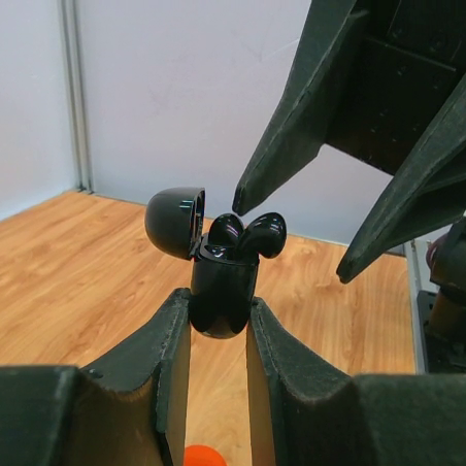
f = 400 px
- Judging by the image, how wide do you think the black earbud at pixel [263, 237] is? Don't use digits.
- fourteen millimetres
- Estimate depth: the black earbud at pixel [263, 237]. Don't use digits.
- one hundred twenty-three millimetres
